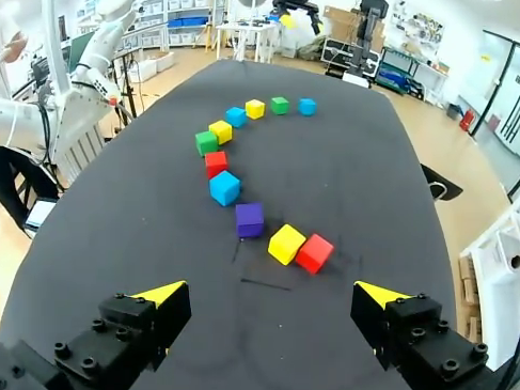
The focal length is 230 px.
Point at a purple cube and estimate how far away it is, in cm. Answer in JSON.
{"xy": [249, 213], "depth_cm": 26.7}
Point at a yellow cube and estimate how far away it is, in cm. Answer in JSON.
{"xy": [287, 240], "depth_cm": 25.0}
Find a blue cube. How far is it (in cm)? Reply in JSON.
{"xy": [225, 186], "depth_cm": 28.8}
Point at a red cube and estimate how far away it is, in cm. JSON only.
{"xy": [316, 251], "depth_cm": 24.6}
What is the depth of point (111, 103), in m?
0.515
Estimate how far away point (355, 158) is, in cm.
42.0
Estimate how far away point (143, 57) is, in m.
2.543
